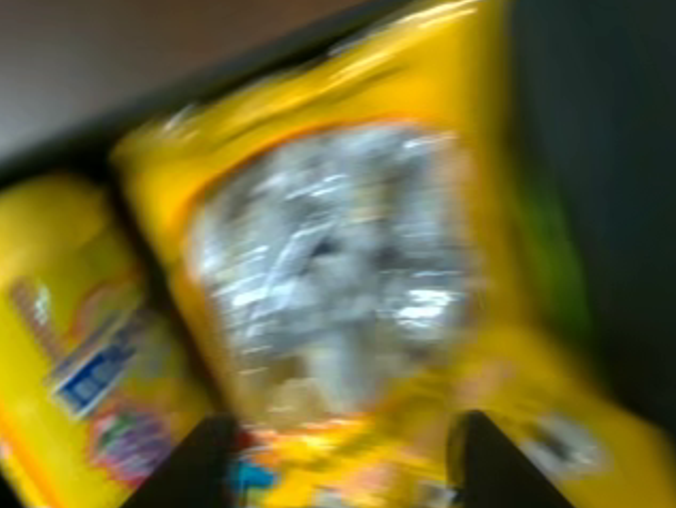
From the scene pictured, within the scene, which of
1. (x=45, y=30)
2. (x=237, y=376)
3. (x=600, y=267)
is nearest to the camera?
(x=600, y=267)

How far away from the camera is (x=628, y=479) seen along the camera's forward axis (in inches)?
6.90

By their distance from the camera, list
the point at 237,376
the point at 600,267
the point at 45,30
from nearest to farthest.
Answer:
the point at 600,267, the point at 237,376, the point at 45,30

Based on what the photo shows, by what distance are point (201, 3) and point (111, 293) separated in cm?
10.4

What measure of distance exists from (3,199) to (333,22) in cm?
11.9

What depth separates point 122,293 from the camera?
18.7 cm

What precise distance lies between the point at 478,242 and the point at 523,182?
0.062 ft

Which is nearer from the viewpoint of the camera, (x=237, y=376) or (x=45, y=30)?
(x=237, y=376)

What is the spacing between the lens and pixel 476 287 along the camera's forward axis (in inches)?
7.10

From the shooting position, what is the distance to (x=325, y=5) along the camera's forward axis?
227 mm

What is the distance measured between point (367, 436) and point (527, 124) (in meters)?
0.089

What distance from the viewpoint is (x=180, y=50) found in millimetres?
229

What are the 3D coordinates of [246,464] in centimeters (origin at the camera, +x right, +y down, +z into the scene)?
(-2.6, 6.0, 20.1)

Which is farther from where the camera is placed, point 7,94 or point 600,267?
point 7,94

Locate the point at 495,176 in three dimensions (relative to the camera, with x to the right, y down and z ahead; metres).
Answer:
(0.040, -0.020, 0.174)

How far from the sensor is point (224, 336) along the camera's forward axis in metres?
0.188

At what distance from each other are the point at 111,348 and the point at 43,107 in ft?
0.327

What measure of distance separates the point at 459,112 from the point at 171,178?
3.16 inches

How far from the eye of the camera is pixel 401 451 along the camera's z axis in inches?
7.25

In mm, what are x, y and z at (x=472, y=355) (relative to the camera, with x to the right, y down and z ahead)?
(35, 26, 185)

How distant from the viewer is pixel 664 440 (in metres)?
0.175

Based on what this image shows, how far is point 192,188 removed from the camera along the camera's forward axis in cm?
18.8
